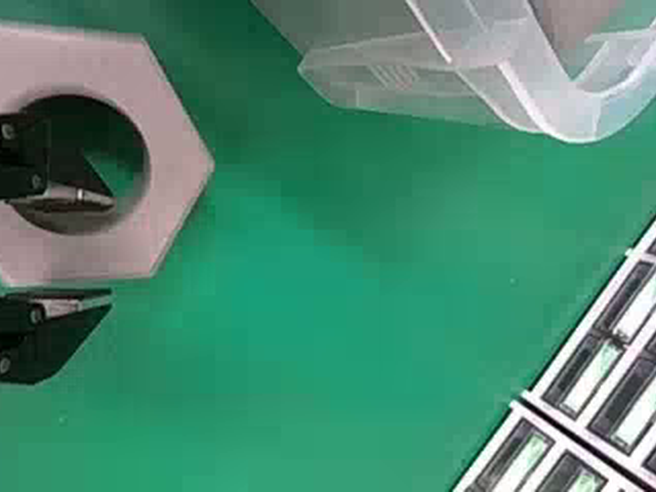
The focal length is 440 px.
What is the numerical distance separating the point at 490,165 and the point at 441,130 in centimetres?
5.3

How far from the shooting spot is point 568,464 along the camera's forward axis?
1.190 feet

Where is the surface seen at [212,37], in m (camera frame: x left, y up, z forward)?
(0.055, 0.098, 0.205)

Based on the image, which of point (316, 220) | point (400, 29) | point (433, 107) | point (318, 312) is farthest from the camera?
point (318, 312)

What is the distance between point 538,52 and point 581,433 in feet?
1.172

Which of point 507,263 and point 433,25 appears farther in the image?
point 507,263

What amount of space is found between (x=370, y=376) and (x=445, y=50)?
0.816ft

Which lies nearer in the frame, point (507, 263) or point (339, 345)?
point (339, 345)

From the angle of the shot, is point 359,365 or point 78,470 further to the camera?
point 359,365

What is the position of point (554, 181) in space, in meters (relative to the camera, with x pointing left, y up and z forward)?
(-0.172, 0.049, 0.353)

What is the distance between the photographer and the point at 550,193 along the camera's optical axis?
354mm

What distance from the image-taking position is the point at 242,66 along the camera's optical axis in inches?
8.48

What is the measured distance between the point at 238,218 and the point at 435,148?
0.443ft

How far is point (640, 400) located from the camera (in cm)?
35.8

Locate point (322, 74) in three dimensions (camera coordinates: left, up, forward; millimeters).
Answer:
(3, 79, 204)

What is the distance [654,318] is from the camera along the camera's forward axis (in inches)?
15.08

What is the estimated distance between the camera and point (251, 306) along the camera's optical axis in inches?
10.10

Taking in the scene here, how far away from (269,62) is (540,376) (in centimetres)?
36.8

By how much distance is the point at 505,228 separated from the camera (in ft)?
1.122

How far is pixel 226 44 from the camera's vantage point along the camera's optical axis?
0.209 metres

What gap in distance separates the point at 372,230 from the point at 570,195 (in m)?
0.188

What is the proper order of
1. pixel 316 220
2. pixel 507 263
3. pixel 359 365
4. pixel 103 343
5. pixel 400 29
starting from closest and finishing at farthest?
pixel 400 29 → pixel 103 343 → pixel 316 220 → pixel 359 365 → pixel 507 263

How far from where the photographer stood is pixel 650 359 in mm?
369
